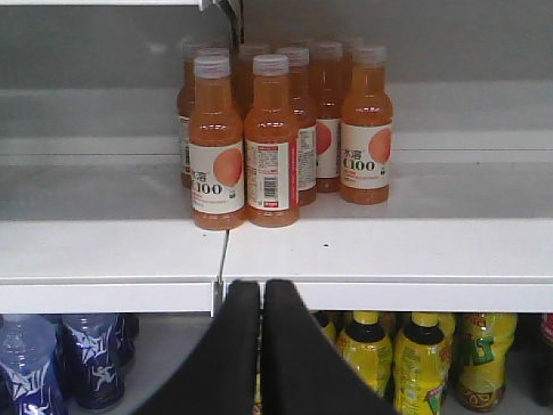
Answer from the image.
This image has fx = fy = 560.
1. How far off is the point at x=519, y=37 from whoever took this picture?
Estimated at 80.7 centimeters.
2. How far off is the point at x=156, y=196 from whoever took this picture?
Estimated at 75.8 centimeters.
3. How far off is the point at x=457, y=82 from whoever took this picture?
Estimated at 83.4 centimeters.
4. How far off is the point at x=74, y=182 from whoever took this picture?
Estimated at 80.2 centimeters.
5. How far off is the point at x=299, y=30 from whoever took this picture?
Estimated at 81.3 centimeters.
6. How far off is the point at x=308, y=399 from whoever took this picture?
Estimated at 7.5 centimeters.
